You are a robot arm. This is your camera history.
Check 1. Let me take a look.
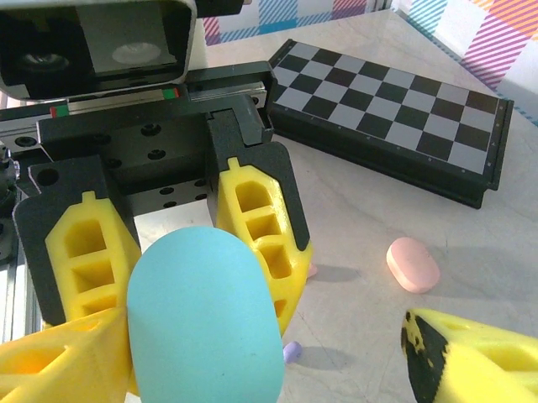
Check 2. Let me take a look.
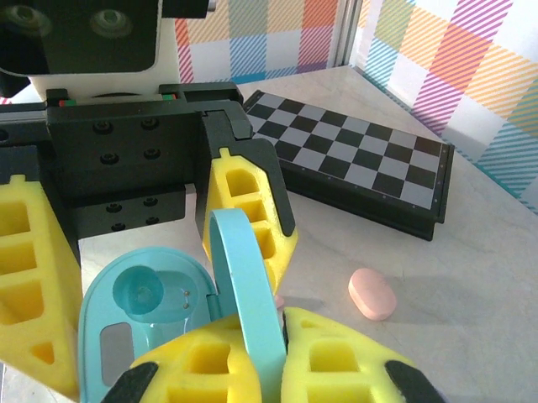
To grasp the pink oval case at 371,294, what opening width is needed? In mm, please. 45
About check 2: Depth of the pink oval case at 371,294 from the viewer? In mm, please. 369
